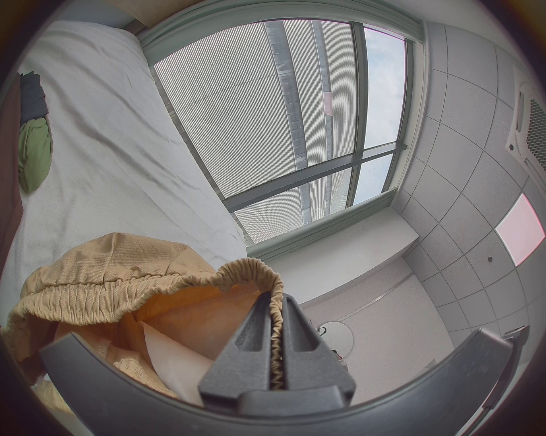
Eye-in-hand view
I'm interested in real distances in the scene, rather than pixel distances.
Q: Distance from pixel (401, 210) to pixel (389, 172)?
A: about 0.76 m
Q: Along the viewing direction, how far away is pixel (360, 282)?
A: about 2.24 m
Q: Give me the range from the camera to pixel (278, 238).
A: about 1.95 m
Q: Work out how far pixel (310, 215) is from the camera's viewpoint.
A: about 1.99 m
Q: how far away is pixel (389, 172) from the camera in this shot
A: about 1.97 m
